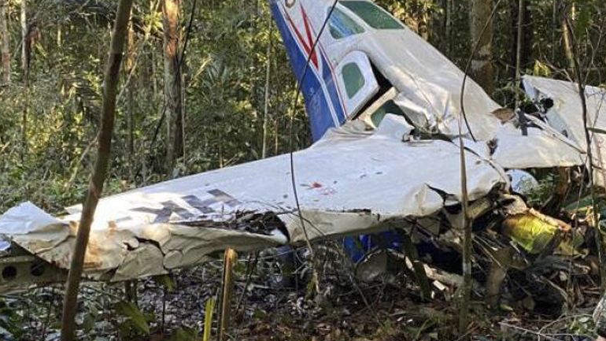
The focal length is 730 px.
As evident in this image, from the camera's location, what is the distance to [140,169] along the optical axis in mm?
11377

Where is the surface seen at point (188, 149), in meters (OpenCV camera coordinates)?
(-1.76, -0.34, 11.43)

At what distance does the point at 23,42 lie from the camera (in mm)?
12880

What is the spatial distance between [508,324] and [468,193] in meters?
0.88

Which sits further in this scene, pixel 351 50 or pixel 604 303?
pixel 351 50

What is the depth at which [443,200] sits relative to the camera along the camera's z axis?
15.3 ft

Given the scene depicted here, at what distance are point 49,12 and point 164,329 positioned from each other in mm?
8617

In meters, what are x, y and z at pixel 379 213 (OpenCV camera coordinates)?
(0.47, 0.26, 4.49)

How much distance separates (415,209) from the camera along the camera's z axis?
4563 millimetres

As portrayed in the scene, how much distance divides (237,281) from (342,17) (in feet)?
8.58

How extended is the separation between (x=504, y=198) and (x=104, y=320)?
8.87ft

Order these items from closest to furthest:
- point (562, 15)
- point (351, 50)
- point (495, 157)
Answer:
point (562, 15)
point (495, 157)
point (351, 50)

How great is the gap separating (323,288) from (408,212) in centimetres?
122

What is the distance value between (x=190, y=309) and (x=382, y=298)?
139cm

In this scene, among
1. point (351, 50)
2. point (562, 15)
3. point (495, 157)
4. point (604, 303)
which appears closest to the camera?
point (604, 303)

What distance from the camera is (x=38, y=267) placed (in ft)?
12.2

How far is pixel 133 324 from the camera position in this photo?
434 cm

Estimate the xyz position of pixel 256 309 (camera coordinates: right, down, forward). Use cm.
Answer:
(-33, 100, 542)

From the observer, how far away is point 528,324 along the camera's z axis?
493cm

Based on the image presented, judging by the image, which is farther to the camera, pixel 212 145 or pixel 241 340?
pixel 212 145

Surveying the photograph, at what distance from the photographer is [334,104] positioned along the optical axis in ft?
21.9

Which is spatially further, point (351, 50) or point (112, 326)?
point (351, 50)

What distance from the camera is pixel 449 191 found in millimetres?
4723
